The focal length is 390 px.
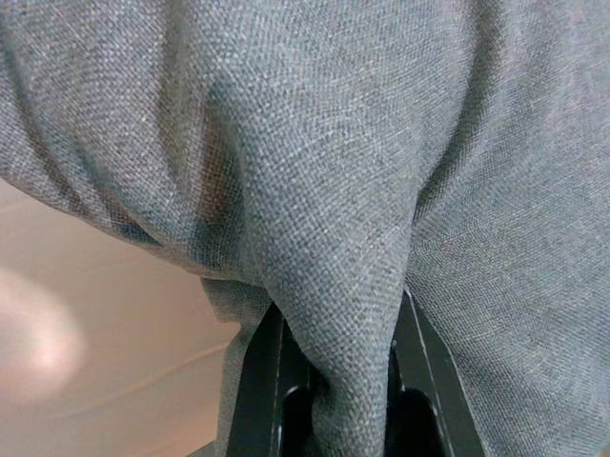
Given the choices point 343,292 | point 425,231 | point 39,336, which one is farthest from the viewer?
point 39,336

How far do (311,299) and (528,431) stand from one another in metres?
0.077

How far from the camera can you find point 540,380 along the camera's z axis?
3.84 inches

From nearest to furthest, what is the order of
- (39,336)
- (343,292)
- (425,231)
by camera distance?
(343,292) < (425,231) < (39,336)

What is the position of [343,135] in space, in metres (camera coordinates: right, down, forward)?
(0.006, -0.015, 0.063)

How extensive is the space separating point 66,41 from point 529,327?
0.395 feet

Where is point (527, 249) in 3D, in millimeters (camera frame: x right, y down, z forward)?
(57, 6, 100)

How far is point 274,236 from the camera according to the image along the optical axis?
6.1 centimetres

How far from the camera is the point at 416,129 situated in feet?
0.257

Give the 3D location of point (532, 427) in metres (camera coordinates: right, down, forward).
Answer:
(0.056, 0.050, 0.097)

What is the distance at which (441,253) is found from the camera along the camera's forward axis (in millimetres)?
96

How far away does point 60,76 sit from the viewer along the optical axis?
0.229ft

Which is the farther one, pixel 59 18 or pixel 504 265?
pixel 504 265

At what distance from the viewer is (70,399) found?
167 mm

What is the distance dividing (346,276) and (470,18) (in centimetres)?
7.2

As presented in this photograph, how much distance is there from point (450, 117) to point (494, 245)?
3.4 centimetres

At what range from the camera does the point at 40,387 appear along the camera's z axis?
165 millimetres

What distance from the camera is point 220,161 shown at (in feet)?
0.221

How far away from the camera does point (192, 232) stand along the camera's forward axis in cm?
7.6

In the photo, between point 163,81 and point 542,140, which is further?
point 542,140

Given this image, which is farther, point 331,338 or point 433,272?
point 433,272

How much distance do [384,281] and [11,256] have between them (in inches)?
7.10

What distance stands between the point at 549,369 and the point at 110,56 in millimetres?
122
